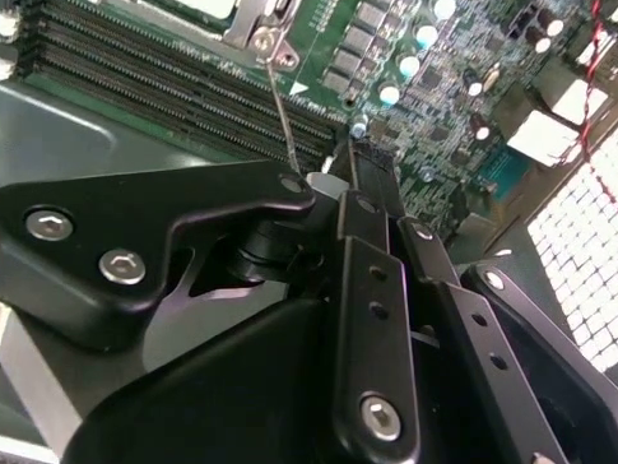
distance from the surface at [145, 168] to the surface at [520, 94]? The estimated distance from the surface at [520, 94] to the surface at [145, 168] is 16.4 centimeters.
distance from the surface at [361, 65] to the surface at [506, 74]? The estimated distance from the surface at [506, 74] to the surface at [361, 65] is 6.1 centimeters.
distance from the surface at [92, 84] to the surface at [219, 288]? The estimated distance from the surface at [219, 288] to the surface at [92, 84] is 15.7 centimeters.
